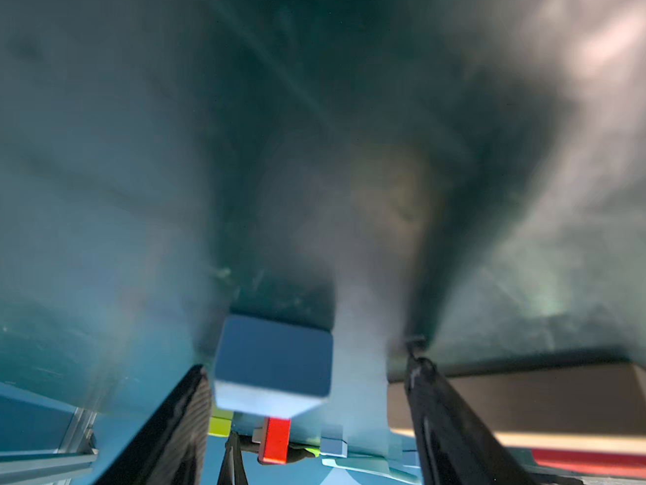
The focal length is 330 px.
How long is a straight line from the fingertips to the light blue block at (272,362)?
24 mm
